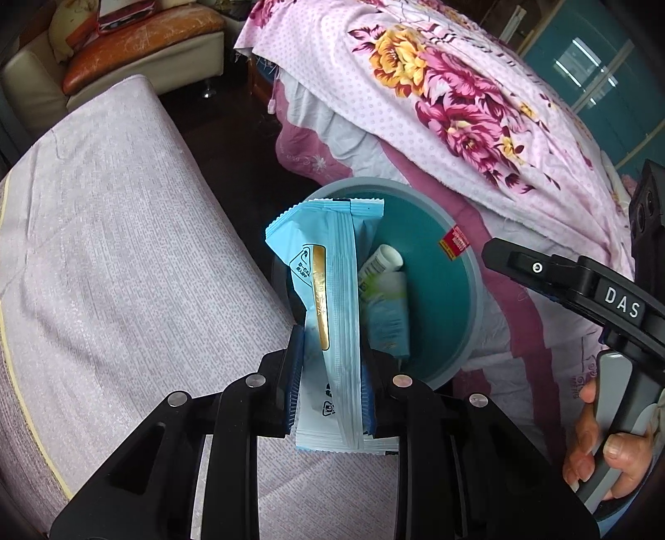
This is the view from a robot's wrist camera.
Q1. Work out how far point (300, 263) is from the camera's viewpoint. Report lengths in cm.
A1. About 11.0 centimeters.

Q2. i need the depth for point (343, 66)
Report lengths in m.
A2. About 0.289 meters.

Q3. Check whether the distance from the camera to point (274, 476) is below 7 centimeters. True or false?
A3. False.

